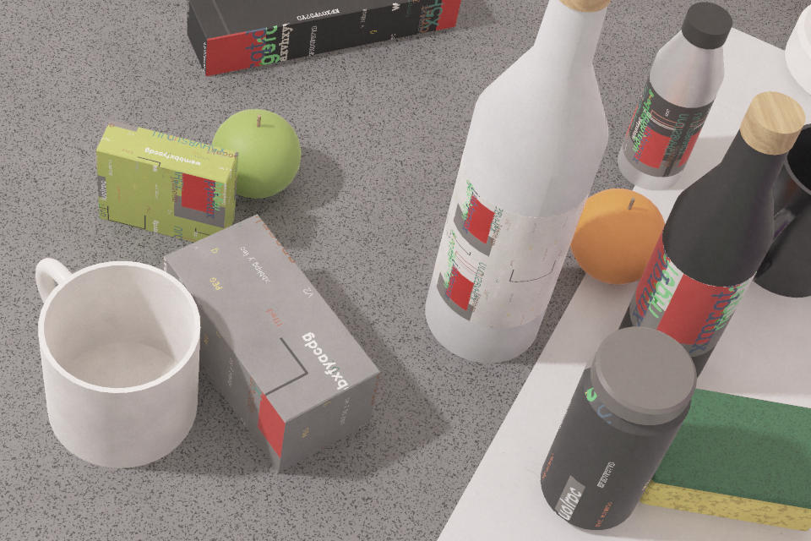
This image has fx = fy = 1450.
### closer to camera: the jar at x=617, y=427 or the bottle at x=676, y=100?
A) the bottle B) the jar
B

### Estimate the camera's range to the surface at x=272, y=369.
A) 0.421 m B) 0.834 m C) 0.213 m
B

### From this vantage point, how far off is the box at x=274, y=343?
A) 7.765 m B) 3.708 m C) 1.770 m D) 0.845 m
D

### Looking at this photo, what's the depth of the mug at x=118, y=349?
A) 0.894 m B) 0.246 m C) 0.129 m D) 0.469 m
A

### Is the surface at x=343, y=9 at a shallower depth than the surface at x=138, y=347?
A) Yes B) No
B

### Where along the depth axis is the surface at x=187, y=448, counting from the camera?
A) 1.643 m B) 0.864 m C) 3.124 m D) 0.455 m
B

